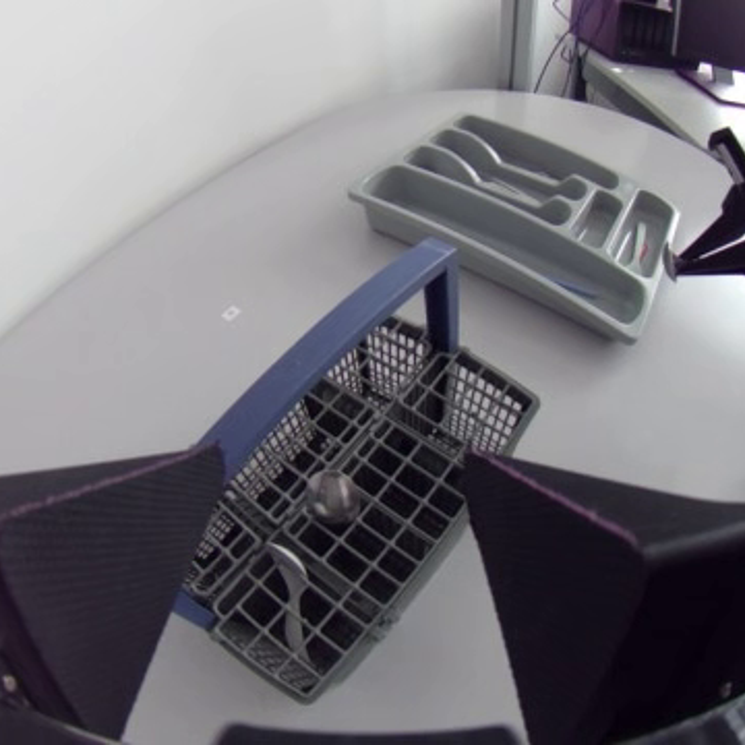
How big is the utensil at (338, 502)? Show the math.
Real span ≈ 3.2 cm
Edge pixels: (311, 476), (354, 518)
Apparent span = √((354 - 311)² + (518 - 476)²) = 60 px
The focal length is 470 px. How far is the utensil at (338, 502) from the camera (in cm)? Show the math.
Distance = focal length · real span / apparent span = 470 · 3.2 / 60 = 25.1 cm
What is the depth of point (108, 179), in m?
0.563
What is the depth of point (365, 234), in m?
0.568
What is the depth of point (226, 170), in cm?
72.7
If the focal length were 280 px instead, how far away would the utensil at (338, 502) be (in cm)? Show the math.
Distance = focal length · real span / apparent span = 280 · 3.2 / 60 = 14.9 cm
